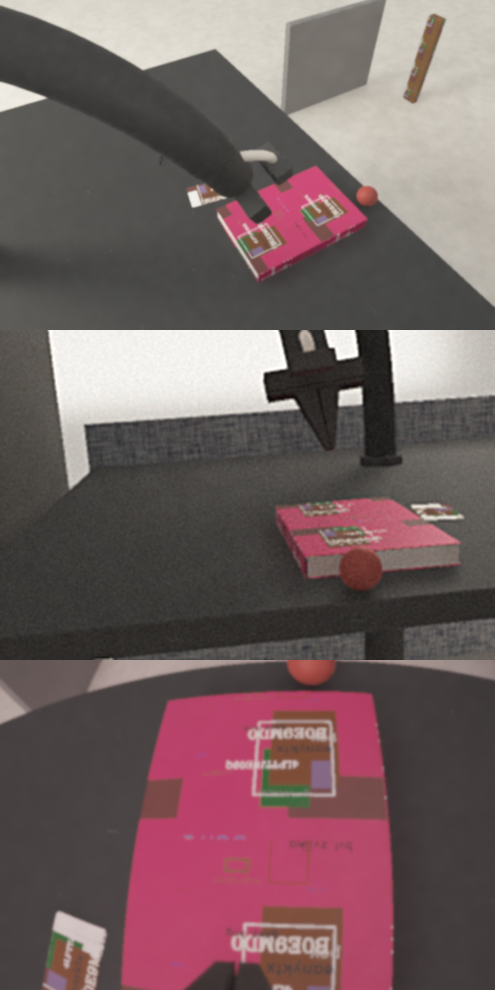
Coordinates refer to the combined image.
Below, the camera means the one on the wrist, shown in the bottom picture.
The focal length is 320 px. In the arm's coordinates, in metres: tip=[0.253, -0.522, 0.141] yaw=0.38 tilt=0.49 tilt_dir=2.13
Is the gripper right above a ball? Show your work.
Ball: pixel (311, 661)
Spot straight below the gripper: (266, 959)
Error right in the image ~ 0.028 m
Error up in the image ~ 0.211 m
Image right, in the arm's axes = (cos(yaw), sin(yaw)) = (cos(0.38), sin(0.38)) = (0.929, 0.371)
Image up, in the arm's axes = (-sin(yaw), cos(yaw)) = (-0.371, 0.929)
Move = error right * image right + error up * image up = 0.028 * (0.929, 0.371) + 0.211 * (-0.371, 0.929) = (-0.052, 0.206) m
New position = tip + move = (0.253, -0.522) + (-0.052, 0.206) = (0.201, -0.316) m
Distance to move = sqrt((-0.052)**2 + 0.206**2) = 0.212 m
Lined up (within 0.02 m)? 0.212 >= 0.02, so no
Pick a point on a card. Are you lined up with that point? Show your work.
Card: pixel (72, 972)
Spot straight below the gripper: (266, 959)
Error right in the image ~ -0.149 m
Error up in the image ~ -0.026 m
Image right, in the arm's axes = (cos(yaw), sin(yaw)) = (cos(0.38), sin(0.38)) = (0.929, 0.371)
Image up, in the arm's axes = (-sin(yaw), cos(yaw)) = (-0.371, 0.929)
Move = error right * image right + error up * image up = -0.149 * (0.929, 0.371) + (-0.026) * (-0.371, 0.929) = (-0.129, -0.079) m
New position = tip + move = (0.253, -0.522) + (-0.129, -0.079) = (0.124, -0.601) m
Distance to move = sqrt((-0.129)**2 + (-0.079)**2) = 0.151 m
Lined up (within 0.02 m)? 0.151 >= 0.02, so no
